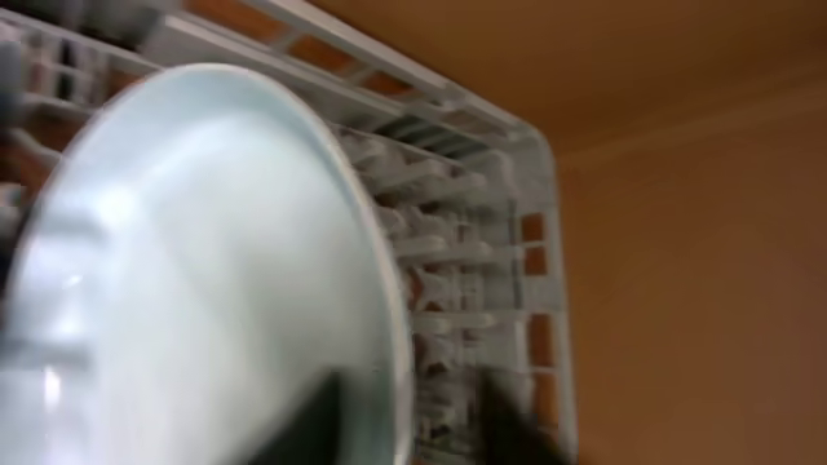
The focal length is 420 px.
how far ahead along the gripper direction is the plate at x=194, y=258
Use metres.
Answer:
0.069 m in the pointing direction.
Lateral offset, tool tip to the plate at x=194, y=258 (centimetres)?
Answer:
Roughly 8.3 cm left for the plate at x=194, y=258.
